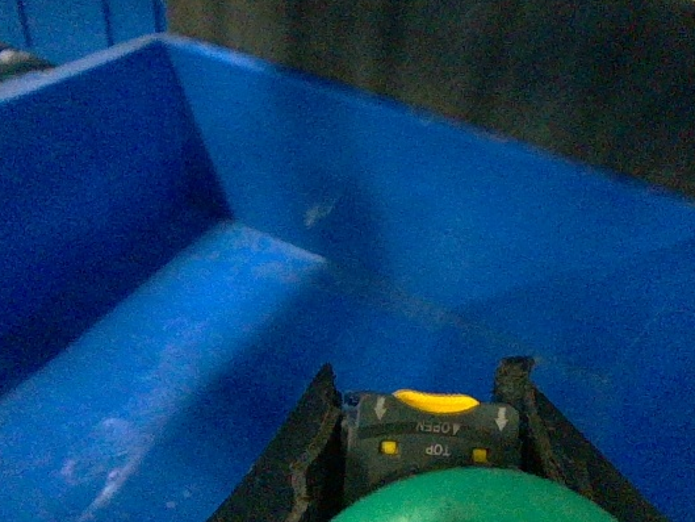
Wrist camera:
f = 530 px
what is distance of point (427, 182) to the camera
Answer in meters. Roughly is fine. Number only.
0.40
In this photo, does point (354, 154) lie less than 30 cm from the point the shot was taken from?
no
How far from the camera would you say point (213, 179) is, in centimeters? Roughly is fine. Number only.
51
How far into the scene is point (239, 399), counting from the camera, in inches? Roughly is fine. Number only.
15
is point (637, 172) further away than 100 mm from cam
yes
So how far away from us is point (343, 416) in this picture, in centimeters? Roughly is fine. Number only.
9
